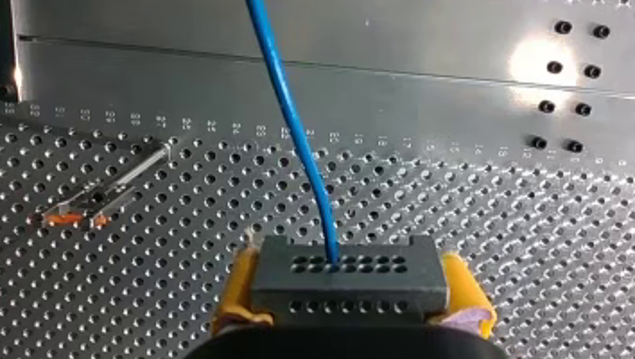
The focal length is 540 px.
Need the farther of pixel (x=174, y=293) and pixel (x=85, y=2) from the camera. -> It's pixel (x=174, y=293).
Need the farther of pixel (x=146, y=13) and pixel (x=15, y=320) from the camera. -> It's pixel (x=15, y=320).
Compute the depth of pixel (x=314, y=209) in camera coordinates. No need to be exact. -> 46 cm or so.
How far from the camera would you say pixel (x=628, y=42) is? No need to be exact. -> About 41 cm.
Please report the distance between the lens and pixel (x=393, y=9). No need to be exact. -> Its depth is about 41 cm.
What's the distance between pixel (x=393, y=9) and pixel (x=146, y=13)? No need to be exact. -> Estimated: 19 cm.
